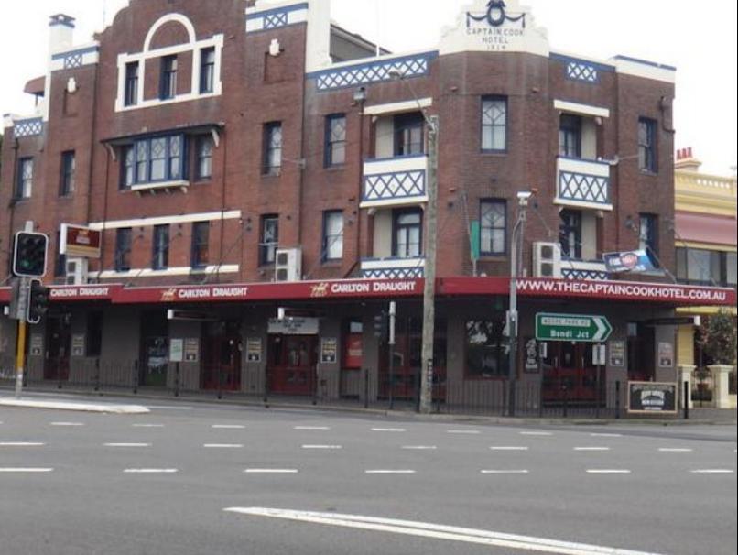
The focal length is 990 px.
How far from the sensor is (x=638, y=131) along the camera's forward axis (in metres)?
35.3

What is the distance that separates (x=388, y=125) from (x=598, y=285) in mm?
9434

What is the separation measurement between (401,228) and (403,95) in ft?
14.7

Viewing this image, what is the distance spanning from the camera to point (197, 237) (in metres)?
38.6

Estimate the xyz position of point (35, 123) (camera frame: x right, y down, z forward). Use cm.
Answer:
(-1490, -689, 4441)

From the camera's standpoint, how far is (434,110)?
109 ft

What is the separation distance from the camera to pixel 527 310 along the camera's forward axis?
32625mm

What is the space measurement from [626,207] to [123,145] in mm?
20427

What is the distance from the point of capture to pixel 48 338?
42.9 metres

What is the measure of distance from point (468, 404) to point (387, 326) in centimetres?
366

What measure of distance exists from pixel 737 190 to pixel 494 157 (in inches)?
1193

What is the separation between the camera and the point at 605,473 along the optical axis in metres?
13.2

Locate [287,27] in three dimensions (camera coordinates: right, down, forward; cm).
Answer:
(-299, -922, 3675)

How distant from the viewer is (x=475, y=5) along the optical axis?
3250 cm

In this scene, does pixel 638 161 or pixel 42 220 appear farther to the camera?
pixel 42 220

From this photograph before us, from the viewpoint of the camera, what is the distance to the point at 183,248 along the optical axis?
38.7 m

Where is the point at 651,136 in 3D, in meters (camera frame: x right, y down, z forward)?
(10.14, -5.04, 35.69)

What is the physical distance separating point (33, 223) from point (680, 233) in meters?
27.2

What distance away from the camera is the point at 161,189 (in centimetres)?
3944

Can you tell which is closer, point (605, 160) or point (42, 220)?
point (605, 160)
